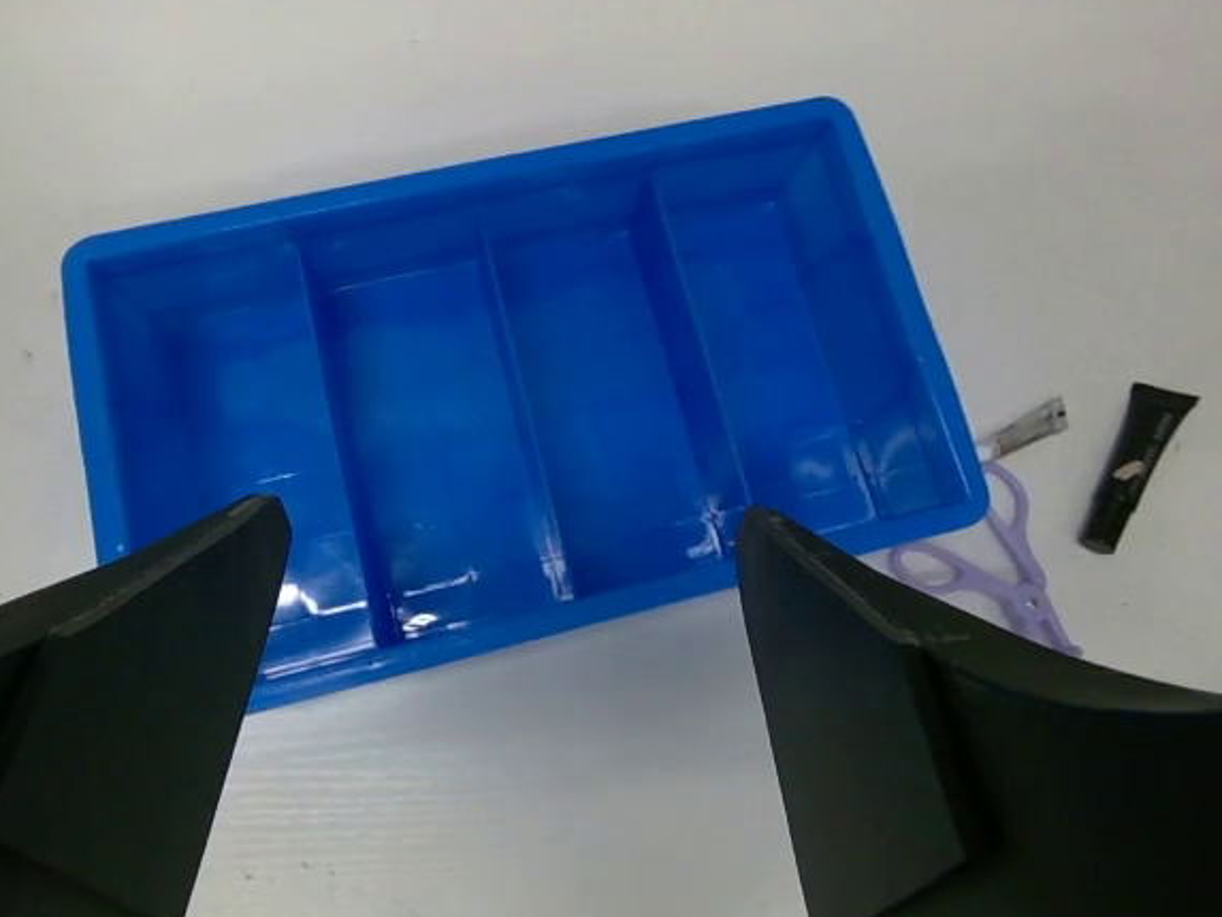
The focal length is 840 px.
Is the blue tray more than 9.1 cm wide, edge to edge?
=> Yep
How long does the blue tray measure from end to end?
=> Around 34.7 cm
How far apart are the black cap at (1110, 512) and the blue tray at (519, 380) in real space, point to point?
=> Around 30.7 cm
